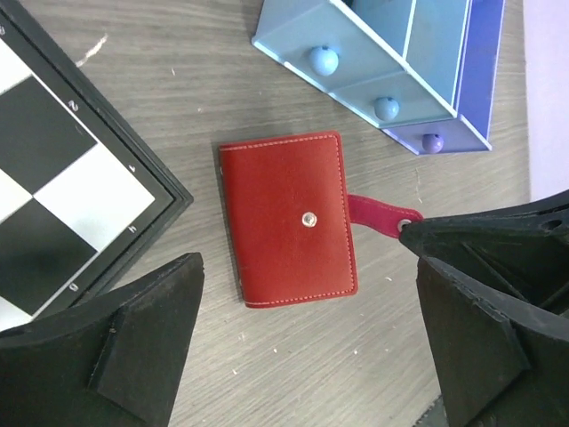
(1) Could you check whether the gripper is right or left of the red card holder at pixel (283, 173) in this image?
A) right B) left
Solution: A)
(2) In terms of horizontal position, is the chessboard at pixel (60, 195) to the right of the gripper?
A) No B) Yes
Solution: A)
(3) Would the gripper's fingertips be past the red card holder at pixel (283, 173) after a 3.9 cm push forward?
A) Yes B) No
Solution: B)
